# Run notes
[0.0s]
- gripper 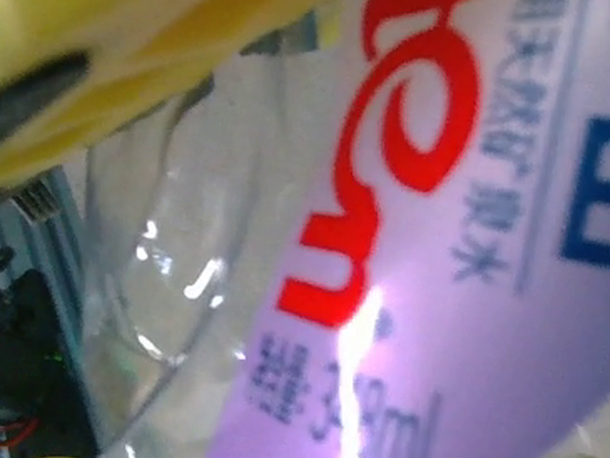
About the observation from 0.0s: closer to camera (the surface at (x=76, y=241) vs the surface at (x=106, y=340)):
surface at (x=106, y=340)
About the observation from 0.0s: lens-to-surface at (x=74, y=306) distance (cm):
52
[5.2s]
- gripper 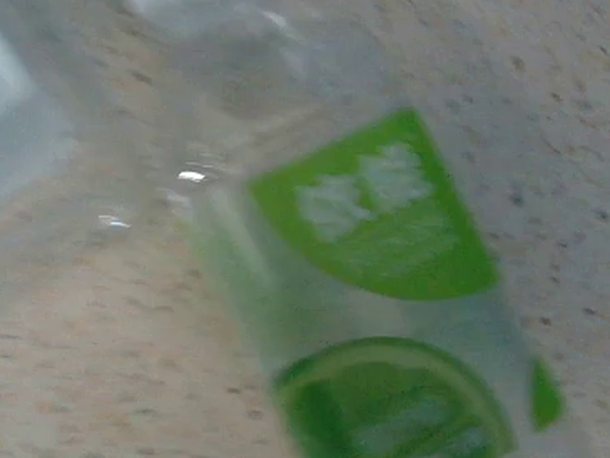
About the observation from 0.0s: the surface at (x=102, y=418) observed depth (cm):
45
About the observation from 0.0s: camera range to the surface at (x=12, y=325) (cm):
52
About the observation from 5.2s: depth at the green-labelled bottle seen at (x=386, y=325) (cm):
13
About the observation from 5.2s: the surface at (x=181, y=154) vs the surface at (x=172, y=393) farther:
surface at (x=172, y=393)
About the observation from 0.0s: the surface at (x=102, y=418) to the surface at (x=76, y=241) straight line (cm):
17
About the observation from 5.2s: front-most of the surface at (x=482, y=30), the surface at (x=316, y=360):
surface at (x=316, y=360)
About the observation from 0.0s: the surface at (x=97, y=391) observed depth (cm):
46
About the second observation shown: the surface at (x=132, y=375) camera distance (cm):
17
